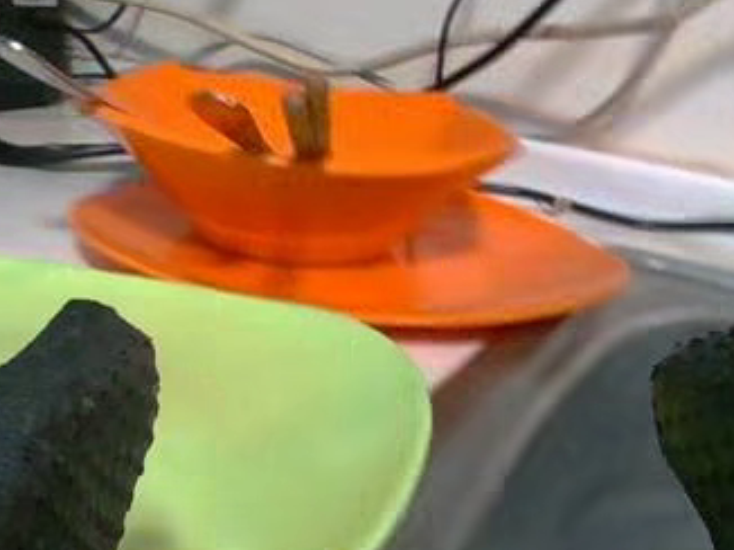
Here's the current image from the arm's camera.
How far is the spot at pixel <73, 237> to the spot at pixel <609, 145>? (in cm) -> 30.7 cm
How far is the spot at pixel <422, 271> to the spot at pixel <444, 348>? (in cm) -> 7.1 cm
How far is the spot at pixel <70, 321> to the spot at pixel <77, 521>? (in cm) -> 2.4 cm
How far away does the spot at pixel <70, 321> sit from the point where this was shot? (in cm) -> 9.2 cm
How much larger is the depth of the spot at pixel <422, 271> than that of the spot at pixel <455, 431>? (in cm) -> 12.0 cm
